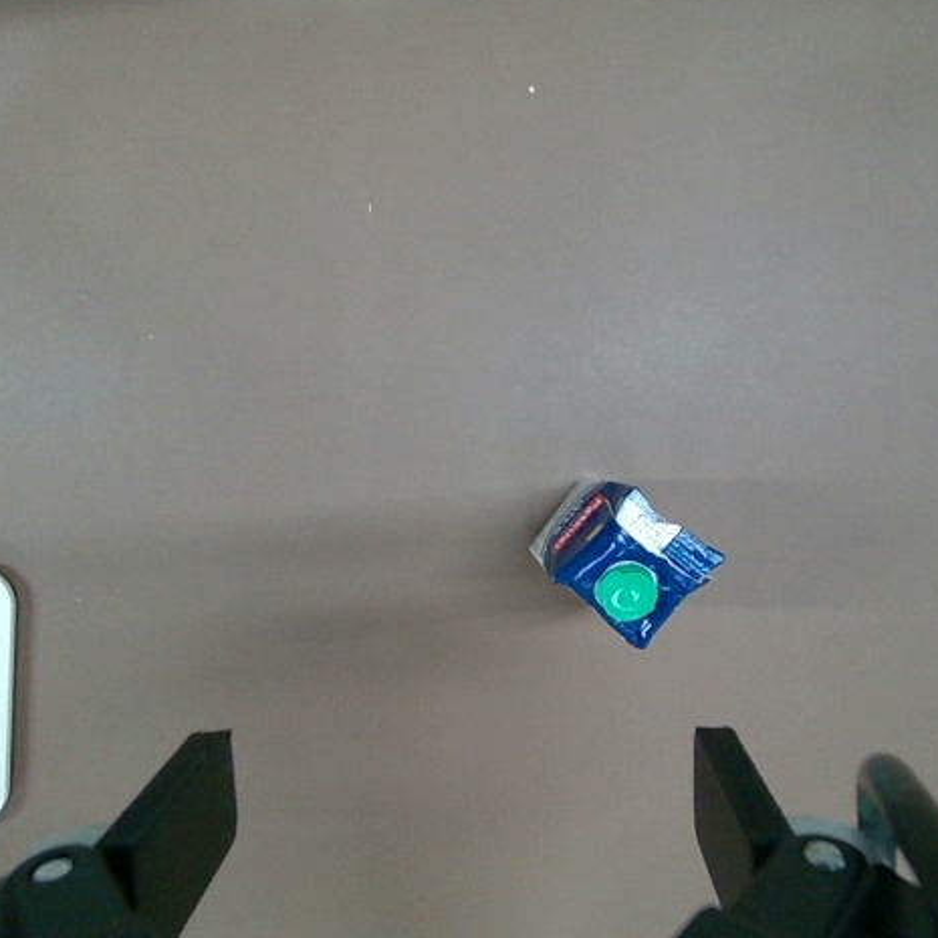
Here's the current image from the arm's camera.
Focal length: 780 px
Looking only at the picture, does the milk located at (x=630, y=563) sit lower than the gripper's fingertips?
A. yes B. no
B

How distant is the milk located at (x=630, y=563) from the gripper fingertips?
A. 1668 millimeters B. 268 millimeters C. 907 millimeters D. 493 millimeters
B

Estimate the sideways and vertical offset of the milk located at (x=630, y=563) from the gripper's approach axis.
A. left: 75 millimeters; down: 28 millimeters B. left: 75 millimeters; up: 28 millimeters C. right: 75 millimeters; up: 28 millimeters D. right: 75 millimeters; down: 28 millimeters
D

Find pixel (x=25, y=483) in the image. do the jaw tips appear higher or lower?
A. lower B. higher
A

